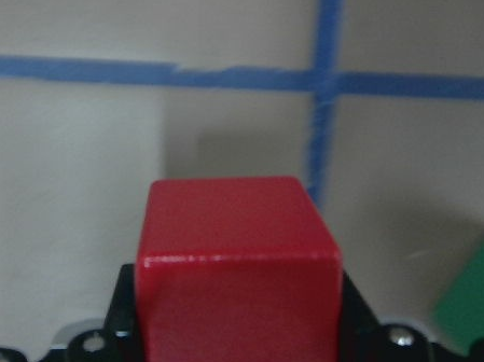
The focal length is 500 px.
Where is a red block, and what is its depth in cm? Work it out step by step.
Position in the image: (238, 273)
Endpoints: (136, 272), (341, 272)
Span in pixels = 341 - 136 = 205 px
Physical span ≈ 5.2 cm
Depth = focal length × physical span / span in pixels = 500 × 5.2 / 205 = 12.7 cm
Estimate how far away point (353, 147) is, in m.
0.227
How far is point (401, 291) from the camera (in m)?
0.238
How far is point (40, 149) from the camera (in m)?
0.228
